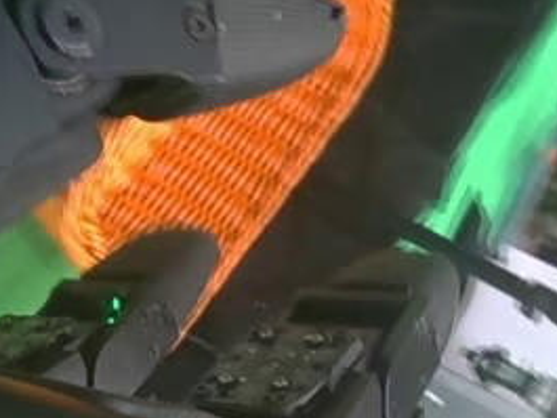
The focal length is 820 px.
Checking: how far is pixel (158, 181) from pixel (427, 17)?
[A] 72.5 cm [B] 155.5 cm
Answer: A
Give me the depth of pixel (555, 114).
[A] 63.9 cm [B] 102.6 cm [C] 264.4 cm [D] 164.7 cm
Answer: D
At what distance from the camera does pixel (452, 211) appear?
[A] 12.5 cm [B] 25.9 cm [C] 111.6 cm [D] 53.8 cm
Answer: C
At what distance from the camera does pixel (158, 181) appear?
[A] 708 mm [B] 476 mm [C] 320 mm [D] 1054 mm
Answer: B
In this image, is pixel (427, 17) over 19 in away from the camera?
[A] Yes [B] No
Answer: A
